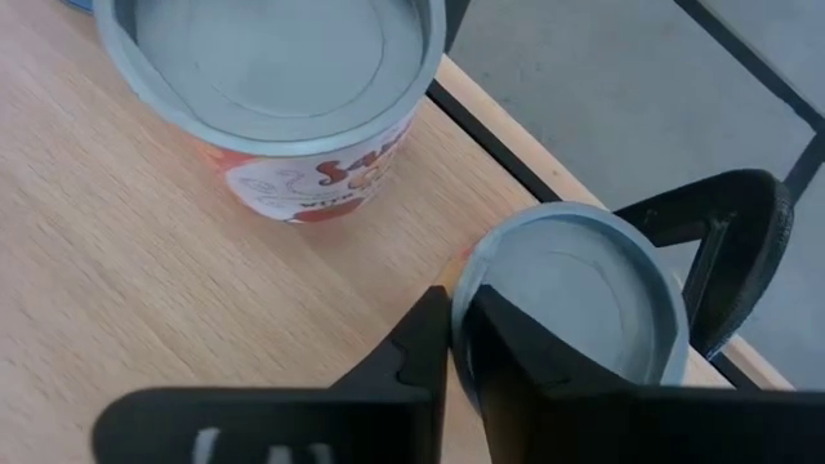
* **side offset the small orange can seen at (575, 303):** 31 millimetres to the right
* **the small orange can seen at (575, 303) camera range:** 109 millimetres
